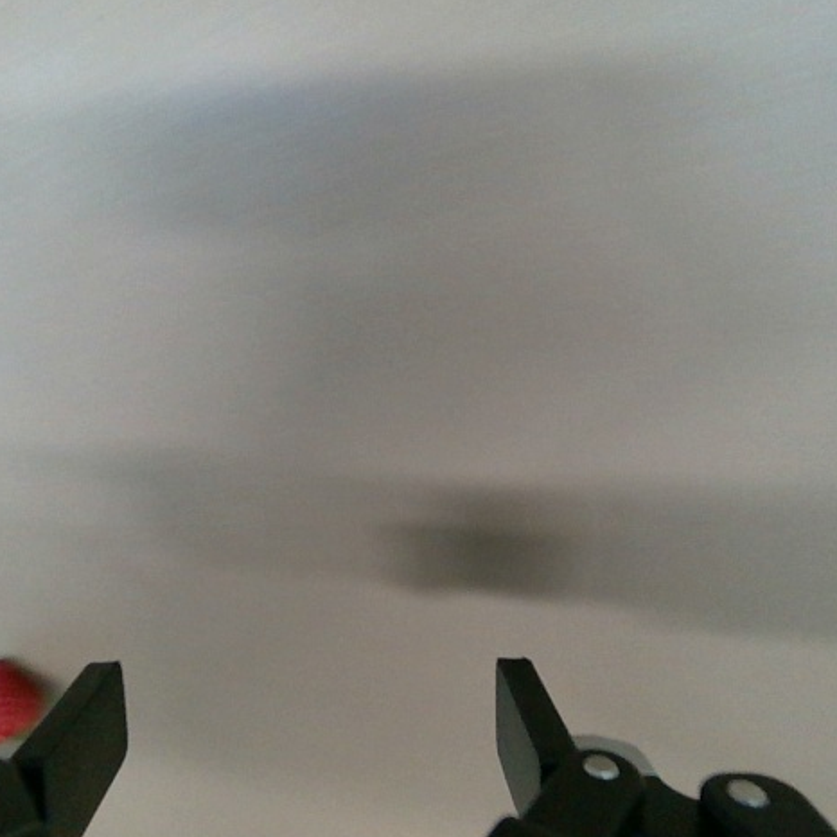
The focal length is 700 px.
The along-axis distance from the fingertips to the red strawberry works out to 0.116 m.
Pointing the TCP at the red strawberry means moving it in the image down.
To be in line with the red strawberry, the fingertips should slide 0.135 m left.
